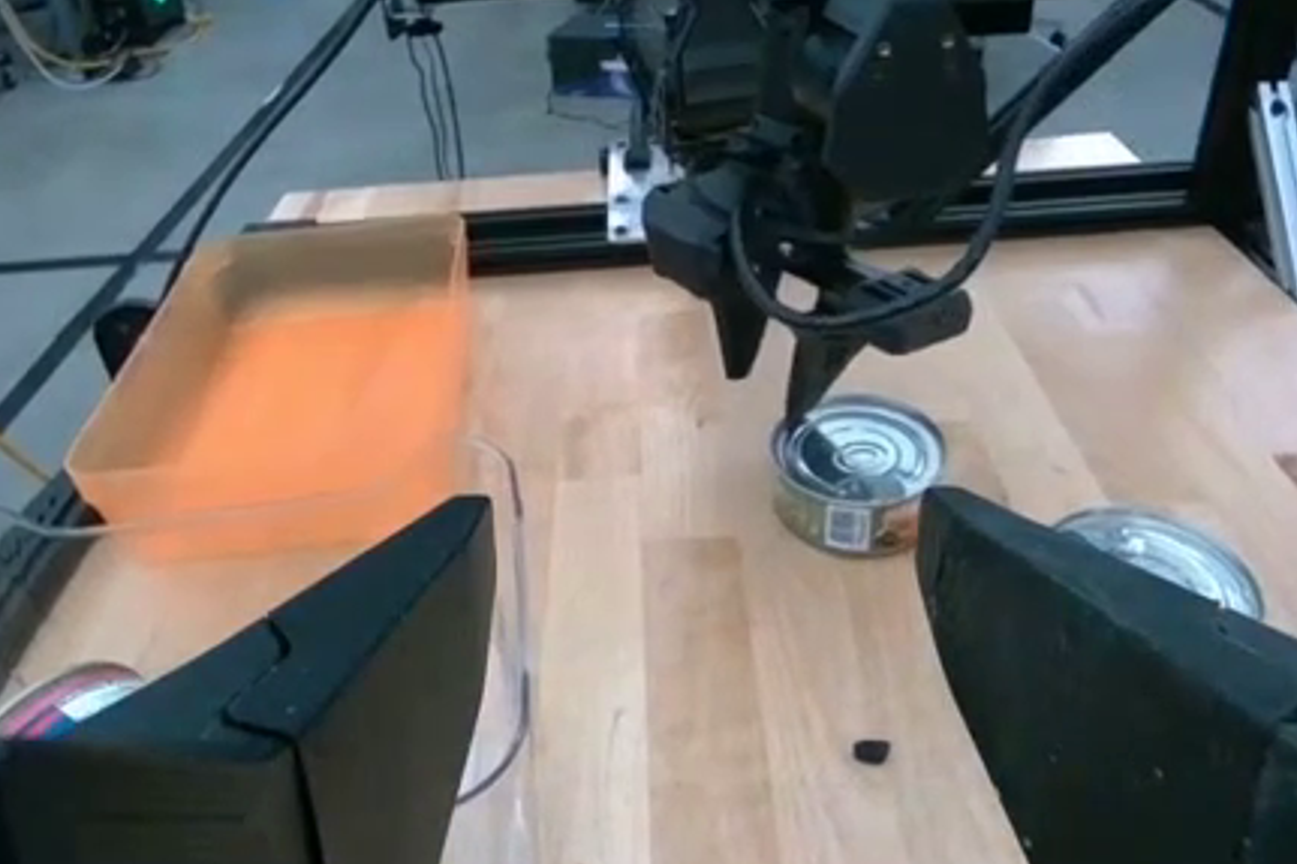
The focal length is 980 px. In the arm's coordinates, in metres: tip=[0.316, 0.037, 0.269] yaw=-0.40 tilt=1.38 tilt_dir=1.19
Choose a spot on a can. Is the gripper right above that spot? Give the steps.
Can: at (865, 471)
Going straight down, the gripper lands: below the image
Gap right in the image ≈ 0.089 m
Gap up in the image ≈ 0.295 m
Image right, in the arm's axes = (cos(yaw), sin(yaw)) = (cos(-0.40), sin(-0.40)) = (0.921, -0.389)
Image up, in the arm's axes = (-sin(yaw), cos(yaw)) = (0.389, 0.921)
Move = gap right × image right + gap up × image up = 0.089 × (0.921, -0.389) + 0.295 × (0.389, 0.921) = (0.197, 0.237) m
Target = tip + move = (0.316, 0.037) + (0.197, 0.237) = (0.513, 0.274) m
Distance to move = √(0.197² + 0.237²) = 0.308 m
Lined up (within 0.02 m)? 0.308 ≥ 0.02, so no
